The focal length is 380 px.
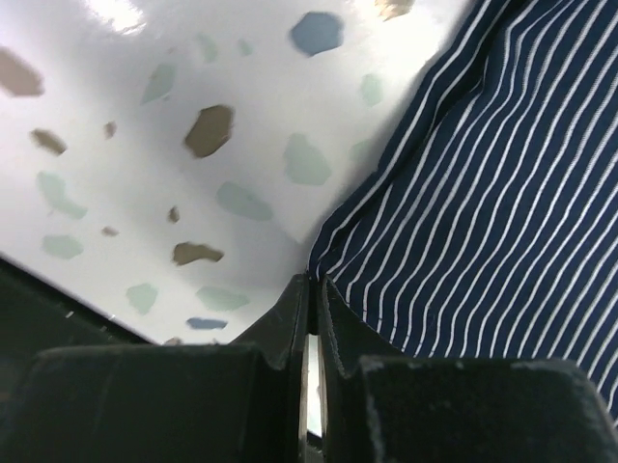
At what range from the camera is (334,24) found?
113 millimetres

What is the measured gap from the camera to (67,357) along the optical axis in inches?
1.31

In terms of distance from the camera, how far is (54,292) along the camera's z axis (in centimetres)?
15.0

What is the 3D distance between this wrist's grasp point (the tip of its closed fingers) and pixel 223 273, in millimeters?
36

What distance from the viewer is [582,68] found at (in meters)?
0.120

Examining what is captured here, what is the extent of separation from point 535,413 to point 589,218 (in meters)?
0.142

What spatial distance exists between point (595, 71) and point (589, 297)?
88 mm

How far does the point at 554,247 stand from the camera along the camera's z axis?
14.7 centimetres

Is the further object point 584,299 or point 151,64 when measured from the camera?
point 584,299

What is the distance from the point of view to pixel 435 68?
0.119 metres

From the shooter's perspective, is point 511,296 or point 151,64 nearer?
point 151,64

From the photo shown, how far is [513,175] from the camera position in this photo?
0.134m

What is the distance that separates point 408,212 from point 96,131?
11.0 centimetres

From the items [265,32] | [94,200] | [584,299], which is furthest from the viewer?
[584,299]

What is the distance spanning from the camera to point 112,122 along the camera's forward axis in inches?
4.82

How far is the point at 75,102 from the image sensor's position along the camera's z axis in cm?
11.9

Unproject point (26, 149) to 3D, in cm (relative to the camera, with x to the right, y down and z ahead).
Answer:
(-9.7, -2.9, 12.5)

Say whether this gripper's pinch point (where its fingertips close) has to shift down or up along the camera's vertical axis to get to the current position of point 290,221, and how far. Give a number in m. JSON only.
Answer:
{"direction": "up", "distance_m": 0.024}

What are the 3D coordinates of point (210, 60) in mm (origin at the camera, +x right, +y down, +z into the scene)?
(-32, -54, 116)

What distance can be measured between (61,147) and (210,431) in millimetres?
131

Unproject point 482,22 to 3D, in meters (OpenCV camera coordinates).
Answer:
(0.050, -0.065, 0.114)

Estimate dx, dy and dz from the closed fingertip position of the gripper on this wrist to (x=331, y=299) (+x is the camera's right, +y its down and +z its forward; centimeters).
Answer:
(0.6, 0.1, -3.6)

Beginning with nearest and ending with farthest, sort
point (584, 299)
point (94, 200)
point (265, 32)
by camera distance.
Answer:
point (265, 32) → point (94, 200) → point (584, 299)

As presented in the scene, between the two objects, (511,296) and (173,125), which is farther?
(511,296)

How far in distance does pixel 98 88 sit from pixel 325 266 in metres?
0.097

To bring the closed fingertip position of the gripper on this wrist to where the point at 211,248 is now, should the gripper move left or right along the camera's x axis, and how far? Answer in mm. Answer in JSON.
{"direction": "left", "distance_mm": 39}

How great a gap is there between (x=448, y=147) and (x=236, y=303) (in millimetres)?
101
